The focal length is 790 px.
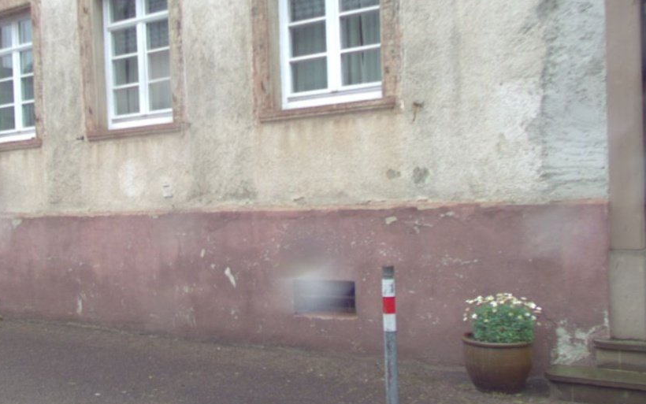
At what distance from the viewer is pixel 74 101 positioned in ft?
26.2

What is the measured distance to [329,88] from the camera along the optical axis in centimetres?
731

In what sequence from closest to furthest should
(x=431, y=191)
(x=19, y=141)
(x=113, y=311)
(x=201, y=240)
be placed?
(x=431, y=191)
(x=201, y=240)
(x=113, y=311)
(x=19, y=141)

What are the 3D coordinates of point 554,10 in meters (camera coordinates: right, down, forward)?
(1.53, -1.26, 5.75)

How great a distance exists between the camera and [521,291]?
5869 mm

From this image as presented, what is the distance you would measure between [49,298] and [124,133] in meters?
2.02

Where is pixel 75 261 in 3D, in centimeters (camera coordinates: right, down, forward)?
(-260, 61, 799)

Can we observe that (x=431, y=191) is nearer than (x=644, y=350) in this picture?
No

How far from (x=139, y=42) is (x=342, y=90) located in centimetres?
282

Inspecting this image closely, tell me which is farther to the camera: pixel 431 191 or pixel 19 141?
pixel 19 141

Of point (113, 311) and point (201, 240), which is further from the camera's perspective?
point (113, 311)

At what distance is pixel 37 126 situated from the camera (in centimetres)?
928

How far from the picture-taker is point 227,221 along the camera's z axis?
23.1 ft

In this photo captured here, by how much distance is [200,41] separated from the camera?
7168 mm

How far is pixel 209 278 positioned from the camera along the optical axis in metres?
7.13

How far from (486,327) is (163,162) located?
3394 millimetres

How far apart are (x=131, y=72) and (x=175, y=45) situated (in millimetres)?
606

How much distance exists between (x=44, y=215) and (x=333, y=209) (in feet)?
11.4

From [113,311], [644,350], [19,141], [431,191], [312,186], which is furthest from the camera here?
[19,141]

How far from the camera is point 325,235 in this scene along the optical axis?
21.5 ft

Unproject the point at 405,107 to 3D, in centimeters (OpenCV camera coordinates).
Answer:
(61, -71, 630)

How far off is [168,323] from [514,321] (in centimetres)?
328

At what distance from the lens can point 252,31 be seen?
6939mm
